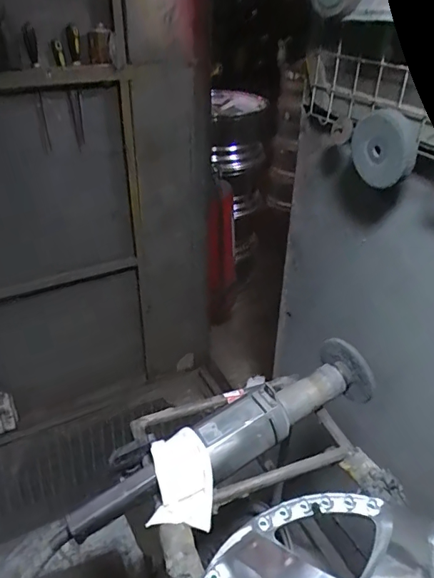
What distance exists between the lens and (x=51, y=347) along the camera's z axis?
1.66 metres

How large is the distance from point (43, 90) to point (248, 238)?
120.4cm

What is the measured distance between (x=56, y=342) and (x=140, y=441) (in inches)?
41.11

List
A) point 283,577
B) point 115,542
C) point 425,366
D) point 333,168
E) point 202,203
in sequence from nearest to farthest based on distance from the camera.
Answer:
point 283,577
point 425,366
point 333,168
point 115,542
point 202,203

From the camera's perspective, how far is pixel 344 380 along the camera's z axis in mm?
804

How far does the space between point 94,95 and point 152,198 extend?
0.33m

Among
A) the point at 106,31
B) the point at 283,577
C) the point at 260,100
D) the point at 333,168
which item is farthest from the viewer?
the point at 260,100

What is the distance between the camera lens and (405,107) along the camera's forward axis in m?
0.71

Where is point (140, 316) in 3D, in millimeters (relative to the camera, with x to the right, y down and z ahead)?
(-286, 103, 1748)

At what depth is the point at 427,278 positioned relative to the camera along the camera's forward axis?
792 millimetres

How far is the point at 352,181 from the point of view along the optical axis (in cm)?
87.7

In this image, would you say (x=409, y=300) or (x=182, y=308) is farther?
(x=182, y=308)

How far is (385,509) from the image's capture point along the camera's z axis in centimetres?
62.5

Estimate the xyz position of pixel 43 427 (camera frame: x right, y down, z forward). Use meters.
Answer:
(-0.574, 0.458, 1.542)

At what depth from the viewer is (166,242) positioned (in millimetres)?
1565

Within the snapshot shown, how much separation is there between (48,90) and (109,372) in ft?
3.42

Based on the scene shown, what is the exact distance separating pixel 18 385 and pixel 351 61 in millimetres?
1469

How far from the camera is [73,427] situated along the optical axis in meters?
1.55

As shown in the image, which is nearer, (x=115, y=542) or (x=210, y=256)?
(x=115, y=542)

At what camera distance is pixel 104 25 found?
1146 mm

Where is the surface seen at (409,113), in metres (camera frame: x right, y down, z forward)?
(0.291, -0.265, 0.703)

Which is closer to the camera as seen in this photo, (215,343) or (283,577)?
(283,577)

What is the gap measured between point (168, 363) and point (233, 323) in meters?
0.31
